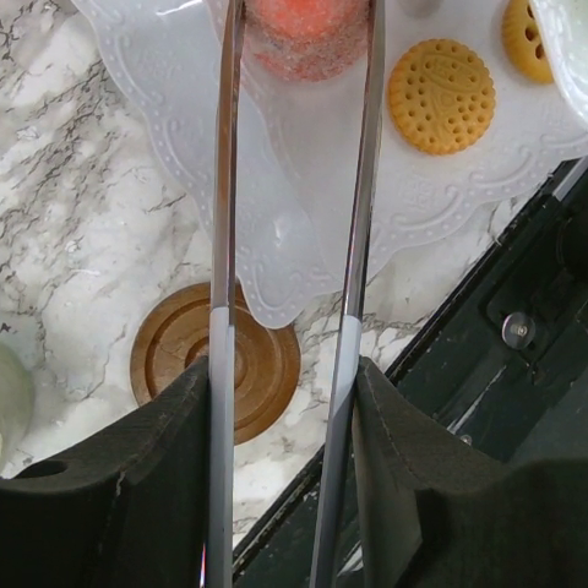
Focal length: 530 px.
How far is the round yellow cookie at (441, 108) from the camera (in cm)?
21.9
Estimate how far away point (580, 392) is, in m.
0.44
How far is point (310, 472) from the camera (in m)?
0.38
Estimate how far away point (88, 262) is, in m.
0.32
